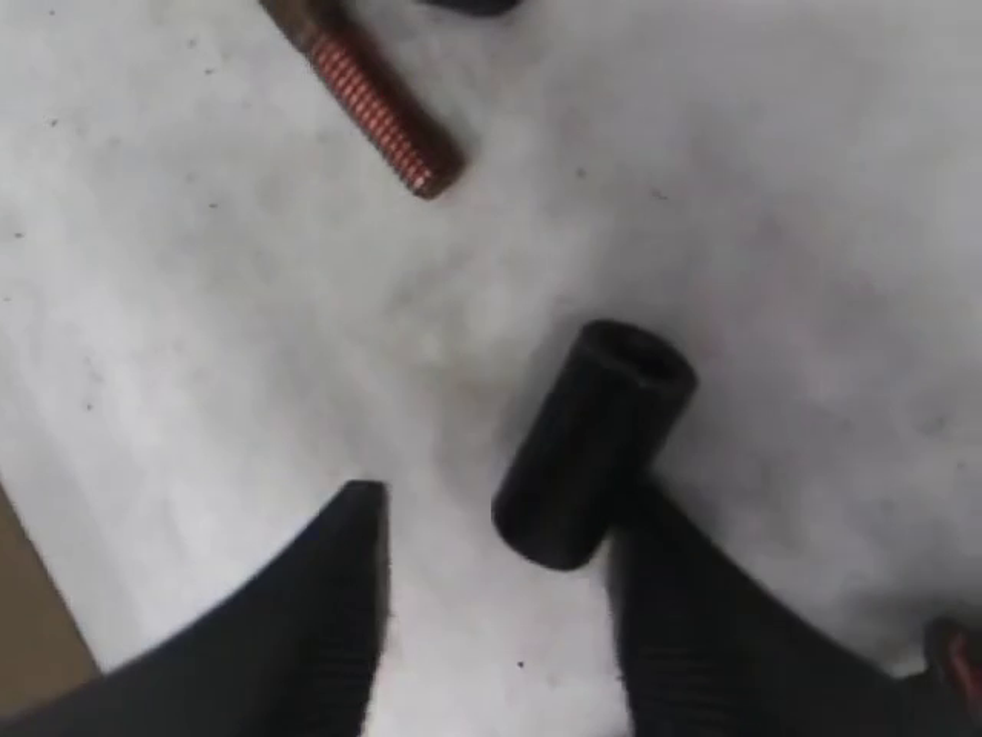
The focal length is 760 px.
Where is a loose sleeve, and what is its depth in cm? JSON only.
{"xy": [597, 439], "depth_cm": 9.8}
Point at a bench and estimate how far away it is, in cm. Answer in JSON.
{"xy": [767, 231], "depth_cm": 9.7}
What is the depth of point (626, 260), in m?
0.105
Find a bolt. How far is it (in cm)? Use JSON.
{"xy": [376, 115], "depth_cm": 10.9}
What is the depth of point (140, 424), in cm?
15.2
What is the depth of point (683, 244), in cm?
10.2
